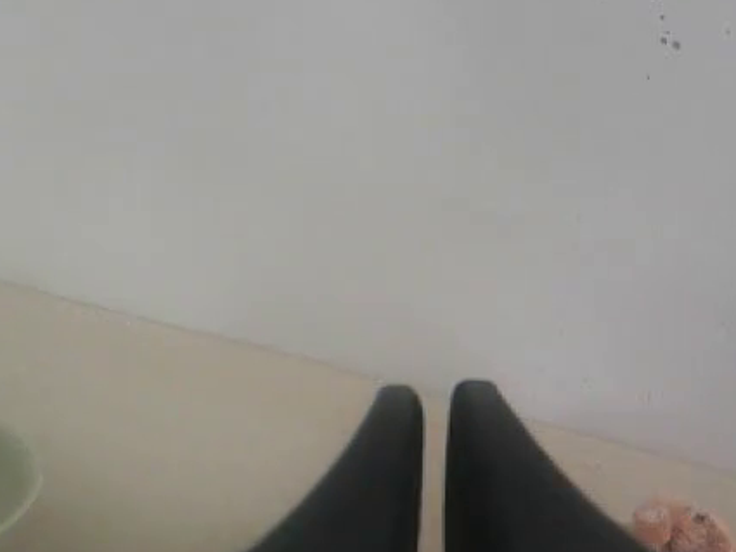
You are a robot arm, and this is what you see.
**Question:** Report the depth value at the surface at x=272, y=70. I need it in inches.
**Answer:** 25.9

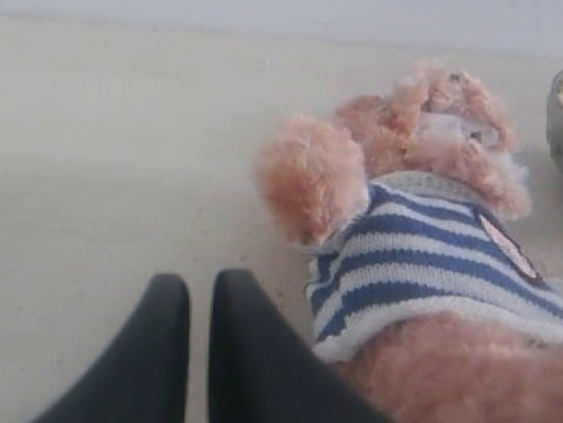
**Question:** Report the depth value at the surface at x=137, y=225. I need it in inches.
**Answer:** 17.1

